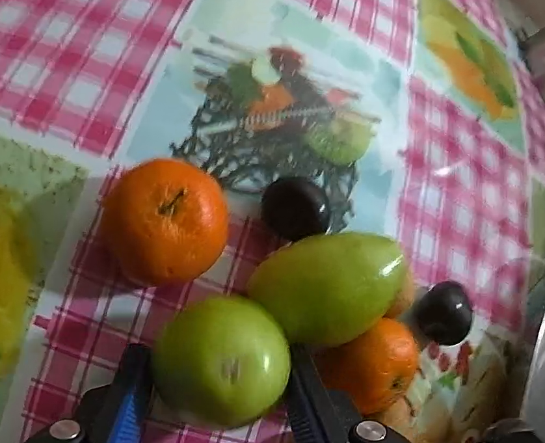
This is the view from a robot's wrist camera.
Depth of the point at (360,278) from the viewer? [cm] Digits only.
12.2
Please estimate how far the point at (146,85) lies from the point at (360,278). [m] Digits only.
0.110
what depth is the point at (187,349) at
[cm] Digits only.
9.5
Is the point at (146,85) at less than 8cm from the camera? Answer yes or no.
no
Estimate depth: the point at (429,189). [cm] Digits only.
19.9
